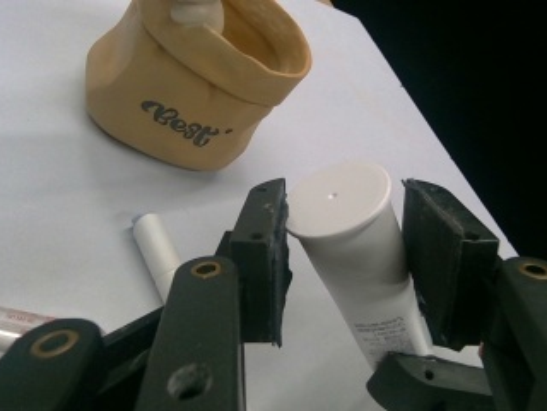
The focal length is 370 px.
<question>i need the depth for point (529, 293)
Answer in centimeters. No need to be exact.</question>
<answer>6 cm</answer>
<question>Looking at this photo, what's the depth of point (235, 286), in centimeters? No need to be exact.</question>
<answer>7 cm</answer>
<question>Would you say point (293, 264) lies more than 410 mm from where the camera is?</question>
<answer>no</answer>
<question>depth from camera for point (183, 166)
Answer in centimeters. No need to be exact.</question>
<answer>20 cm</answer>
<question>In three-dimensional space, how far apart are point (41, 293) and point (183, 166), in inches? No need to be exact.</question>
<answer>3 in</answer>
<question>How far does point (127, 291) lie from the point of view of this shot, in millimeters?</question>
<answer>153 mm</answer>
